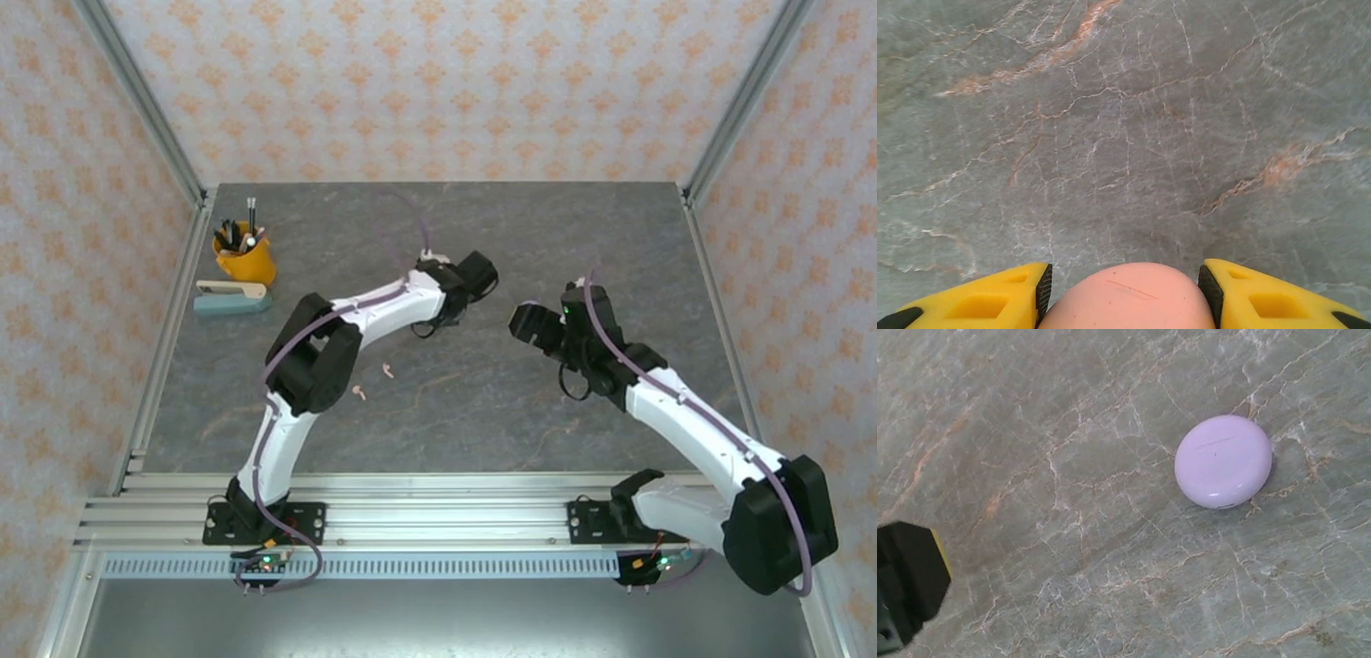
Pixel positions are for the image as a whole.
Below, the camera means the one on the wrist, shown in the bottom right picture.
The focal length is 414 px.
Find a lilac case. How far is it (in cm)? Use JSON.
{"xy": [1223, 461], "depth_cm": 20.7}
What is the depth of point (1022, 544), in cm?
29.7
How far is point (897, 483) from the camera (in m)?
0.400
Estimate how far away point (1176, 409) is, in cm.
25.1
